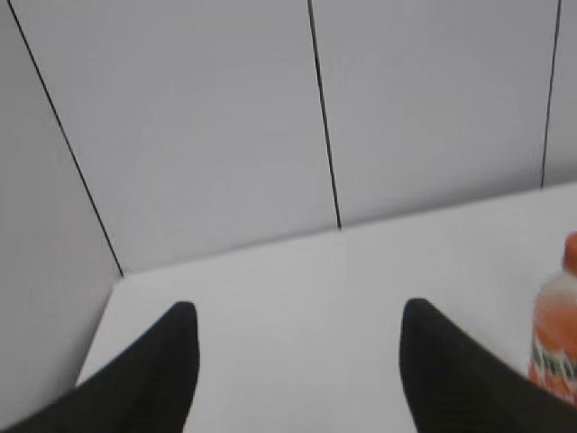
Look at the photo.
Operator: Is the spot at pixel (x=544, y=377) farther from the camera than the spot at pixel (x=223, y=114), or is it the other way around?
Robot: I'd go with the spot at pixel (x=223, y=114).
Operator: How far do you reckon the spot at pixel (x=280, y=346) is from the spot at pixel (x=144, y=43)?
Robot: It comes to 0.460m.
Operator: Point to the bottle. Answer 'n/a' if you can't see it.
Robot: (x=554, y=334)
